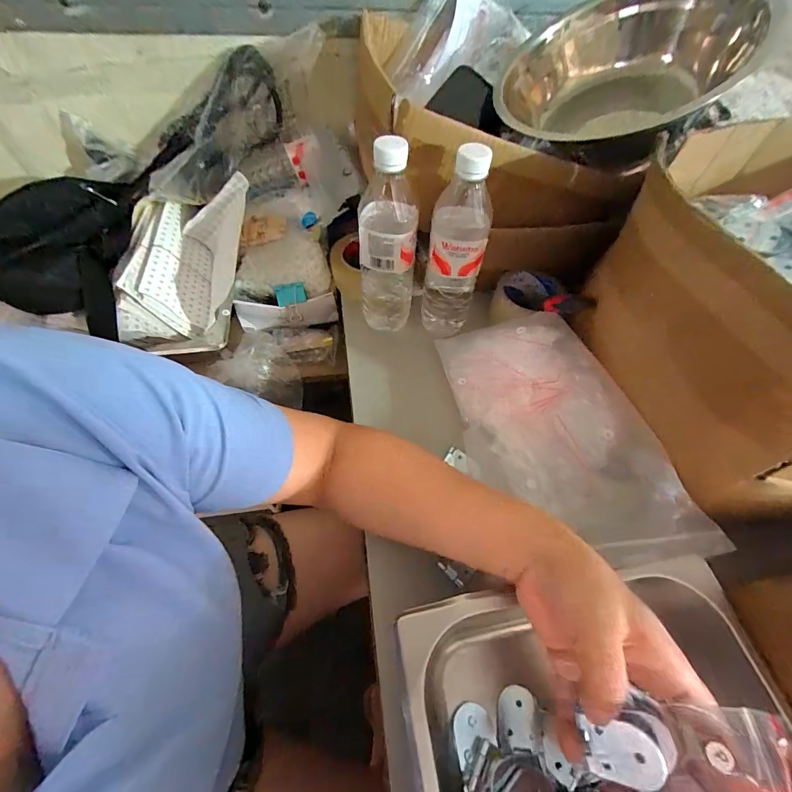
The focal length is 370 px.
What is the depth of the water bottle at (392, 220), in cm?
43.9
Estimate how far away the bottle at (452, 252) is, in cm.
44.5
